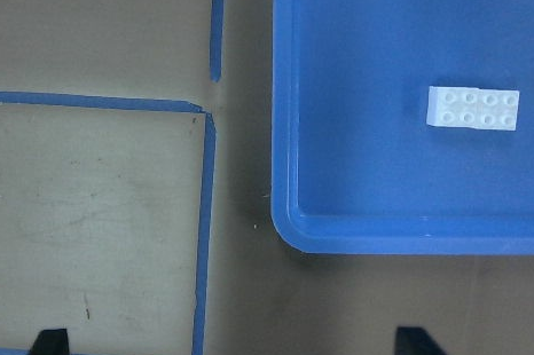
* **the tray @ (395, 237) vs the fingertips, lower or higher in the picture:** higher
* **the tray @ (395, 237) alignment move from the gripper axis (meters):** 0.155 right / 0.050 down
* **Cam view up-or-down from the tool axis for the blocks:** up
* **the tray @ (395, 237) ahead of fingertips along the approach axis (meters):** 0.273
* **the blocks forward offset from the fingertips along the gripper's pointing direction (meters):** 0.273
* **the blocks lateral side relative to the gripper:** right
